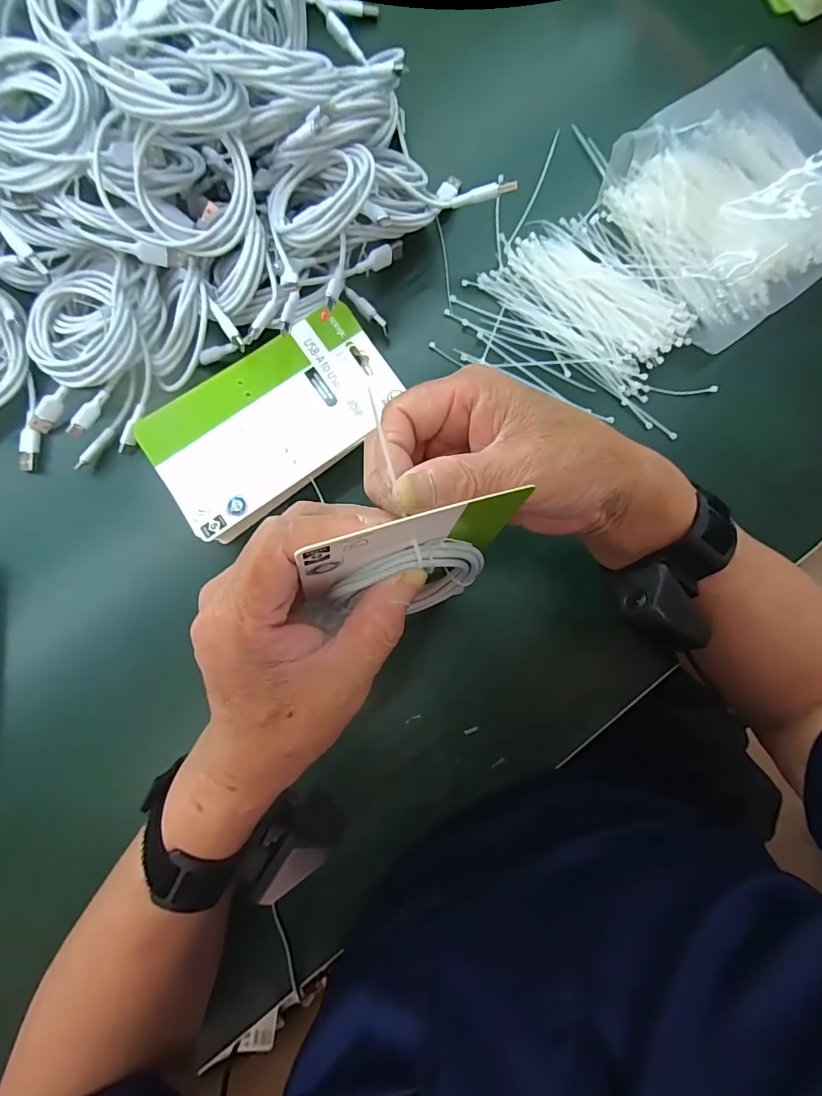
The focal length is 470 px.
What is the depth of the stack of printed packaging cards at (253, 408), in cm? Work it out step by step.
Edge pixels: (168, 491), (383, 357)
Actual size ≈ 18.7 cm
Apparent size = √((383 - 168)² + (491 - 357)²) = 253 px
Depth = focal length × actual size / apparent size = 470 × 18.7 / 253 = 34.7 cm
